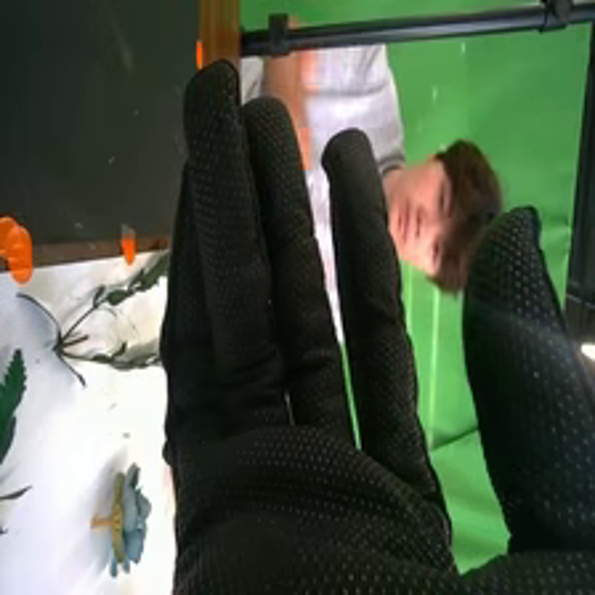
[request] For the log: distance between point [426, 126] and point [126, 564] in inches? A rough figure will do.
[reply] about 48 inches
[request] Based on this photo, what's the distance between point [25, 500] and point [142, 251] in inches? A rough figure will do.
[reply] about 5 inches
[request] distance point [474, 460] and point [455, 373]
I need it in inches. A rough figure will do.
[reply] about 9 inches
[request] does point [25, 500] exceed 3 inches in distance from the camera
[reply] yes
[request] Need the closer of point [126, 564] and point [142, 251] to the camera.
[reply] point [126, 564]
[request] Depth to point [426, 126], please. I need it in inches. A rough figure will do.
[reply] about 46 inches
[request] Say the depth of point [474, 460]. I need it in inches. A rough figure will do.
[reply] about 50 inches
